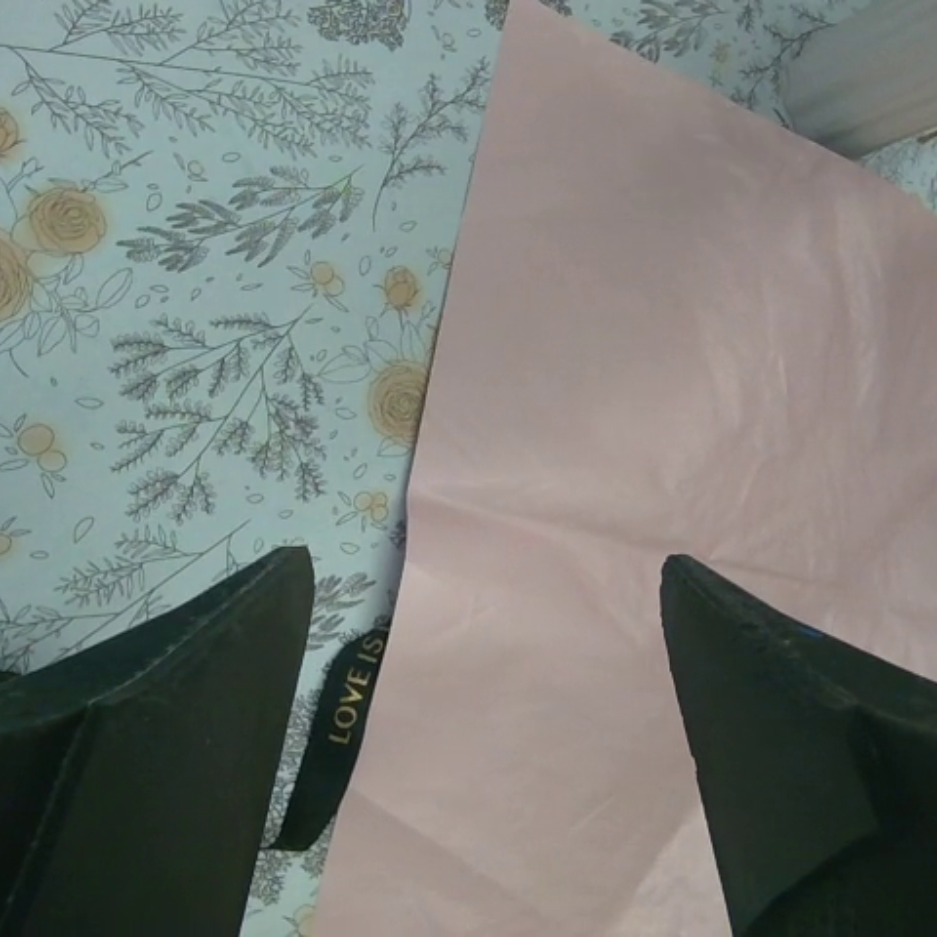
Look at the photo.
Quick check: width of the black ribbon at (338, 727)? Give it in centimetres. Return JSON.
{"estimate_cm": 2.4}
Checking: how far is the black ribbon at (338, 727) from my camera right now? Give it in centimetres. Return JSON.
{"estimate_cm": 35.3}
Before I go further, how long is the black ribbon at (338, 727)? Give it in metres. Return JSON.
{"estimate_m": 0.104}
